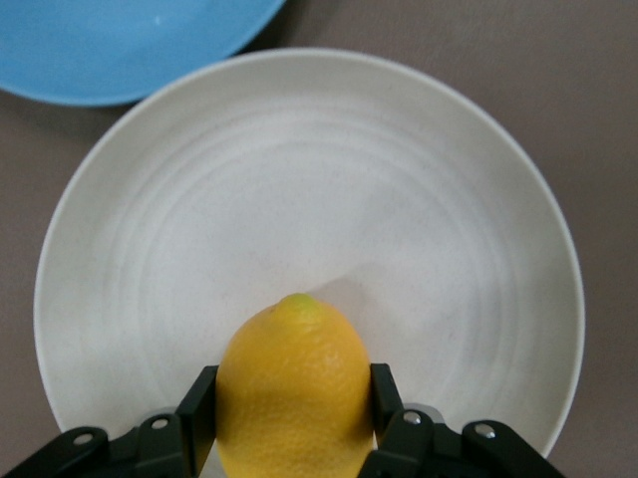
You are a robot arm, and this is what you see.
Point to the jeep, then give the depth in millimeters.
I can't tell, because I don't see any jeep.
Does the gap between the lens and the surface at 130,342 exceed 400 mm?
no
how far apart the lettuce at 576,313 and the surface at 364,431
I'd need a view that shows the lettuce, and this one doesn't.
